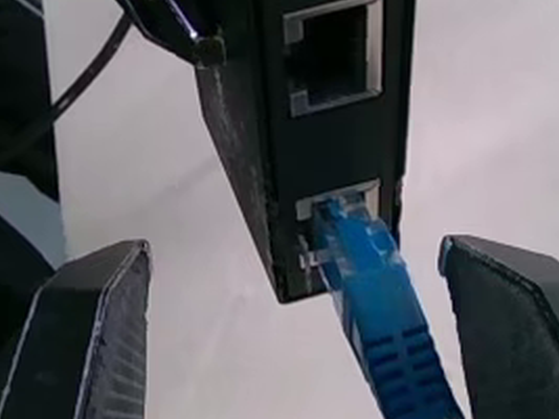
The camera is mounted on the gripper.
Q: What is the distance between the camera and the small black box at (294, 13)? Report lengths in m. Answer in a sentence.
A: The small black box at (294, 13) appears at a camera distance of 0.088 meters.
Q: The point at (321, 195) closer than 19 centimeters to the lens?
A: Yes
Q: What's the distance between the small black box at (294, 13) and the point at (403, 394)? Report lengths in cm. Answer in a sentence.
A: The 3D distance between the small black box at (294, 13) and the point at (403, 394) comes to 4.4 centimeters.
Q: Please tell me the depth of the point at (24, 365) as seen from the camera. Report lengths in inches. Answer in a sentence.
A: The range from the camera to the point at (24, 365) is 2.7 inches.
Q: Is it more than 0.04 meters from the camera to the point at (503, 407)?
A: Yes
